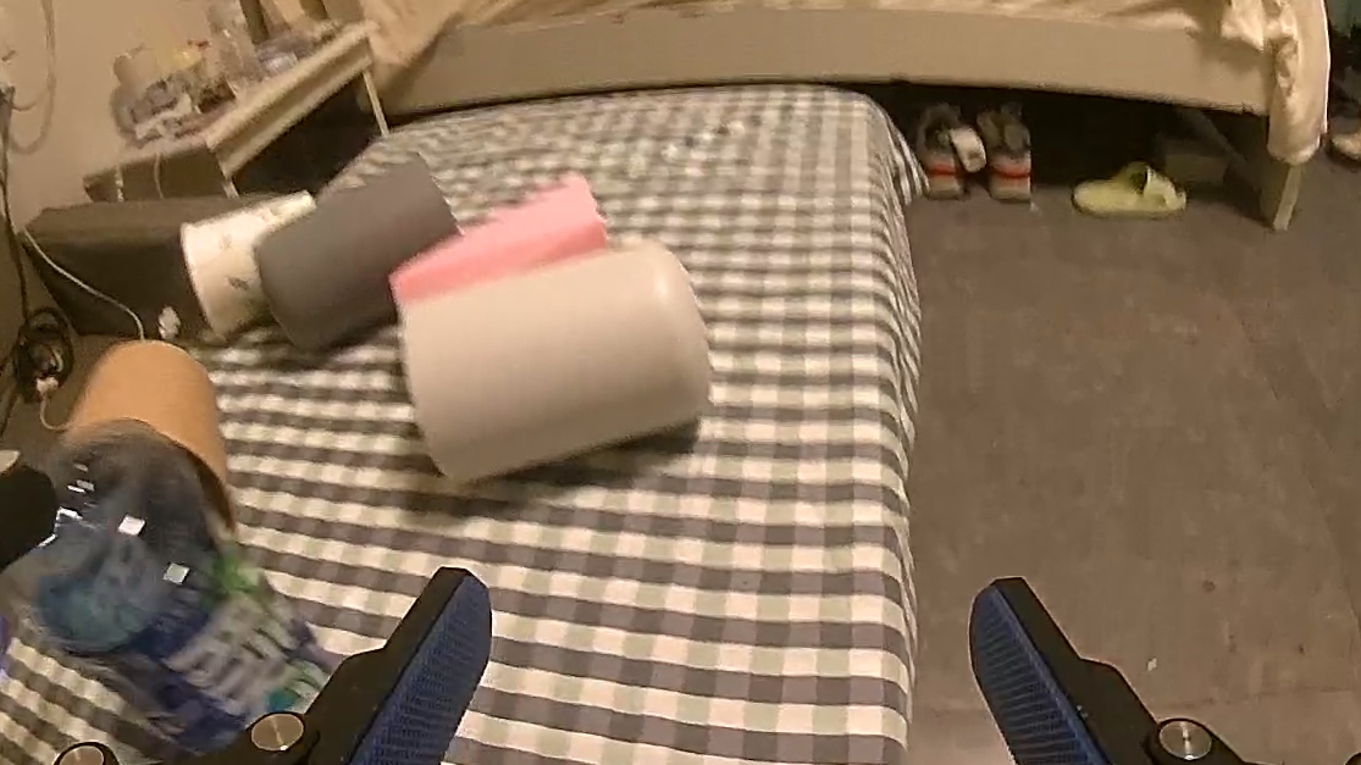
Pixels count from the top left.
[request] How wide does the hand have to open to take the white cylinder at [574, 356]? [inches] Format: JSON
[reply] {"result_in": 2.5}
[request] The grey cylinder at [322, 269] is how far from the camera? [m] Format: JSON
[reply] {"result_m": 0.316}
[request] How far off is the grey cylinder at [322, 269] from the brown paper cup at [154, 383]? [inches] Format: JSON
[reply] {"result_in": 4.0}
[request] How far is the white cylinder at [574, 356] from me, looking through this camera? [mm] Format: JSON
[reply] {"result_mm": 243}
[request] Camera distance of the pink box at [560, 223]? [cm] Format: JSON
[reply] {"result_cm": 29.5}
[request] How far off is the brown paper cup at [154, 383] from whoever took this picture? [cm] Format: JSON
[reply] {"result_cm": 24.1}
